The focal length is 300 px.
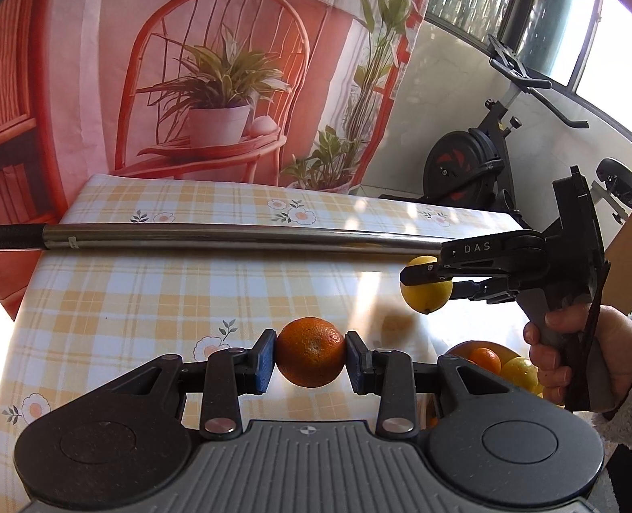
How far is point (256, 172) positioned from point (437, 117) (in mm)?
1188

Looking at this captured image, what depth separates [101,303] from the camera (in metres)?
0.222

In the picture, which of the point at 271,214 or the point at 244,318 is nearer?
the point at 244,318

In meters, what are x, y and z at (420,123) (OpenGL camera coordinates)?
(0.549, 0.699, -1.406)

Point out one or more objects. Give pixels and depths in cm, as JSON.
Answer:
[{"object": "yellow checked tablecloth", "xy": [125, 283], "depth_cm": 24.7}, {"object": "exercise bike", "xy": [476, 170], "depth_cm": 113.1}, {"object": "long metal rod", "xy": [233, 236], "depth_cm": 30.4}, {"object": "yellow lemon", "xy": [425, 297], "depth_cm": 27.2}]

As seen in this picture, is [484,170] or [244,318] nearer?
[244,318]

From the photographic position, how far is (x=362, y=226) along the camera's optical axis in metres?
0.422

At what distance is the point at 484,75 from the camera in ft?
4.013

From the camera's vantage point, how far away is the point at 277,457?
0.049m

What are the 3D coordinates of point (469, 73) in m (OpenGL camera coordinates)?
(0.814, 0.968, -1.224)

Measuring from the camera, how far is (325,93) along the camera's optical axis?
69.9 cm

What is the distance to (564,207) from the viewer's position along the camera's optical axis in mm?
167

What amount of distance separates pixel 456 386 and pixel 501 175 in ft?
4.247

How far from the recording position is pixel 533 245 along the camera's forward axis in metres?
0.178

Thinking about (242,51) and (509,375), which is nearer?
(509,375)

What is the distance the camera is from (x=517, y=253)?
0.596ft

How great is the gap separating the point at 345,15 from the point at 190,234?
634 mm

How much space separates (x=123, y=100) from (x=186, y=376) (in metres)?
0.463
